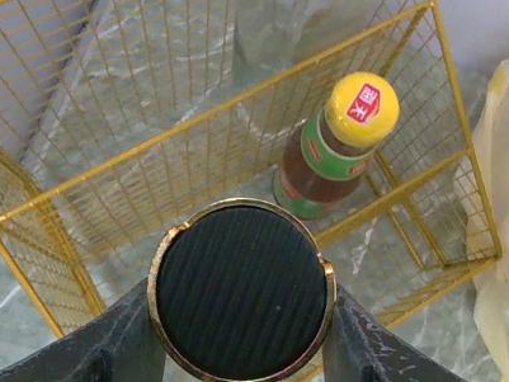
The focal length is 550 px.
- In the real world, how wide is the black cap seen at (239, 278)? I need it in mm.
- 40 millimeters
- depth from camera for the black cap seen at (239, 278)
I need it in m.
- 0.125 meters
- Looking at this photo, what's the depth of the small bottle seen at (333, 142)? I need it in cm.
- 27.0 centimeters
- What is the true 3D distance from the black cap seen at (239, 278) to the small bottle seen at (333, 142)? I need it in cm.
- 15.8 centimeters
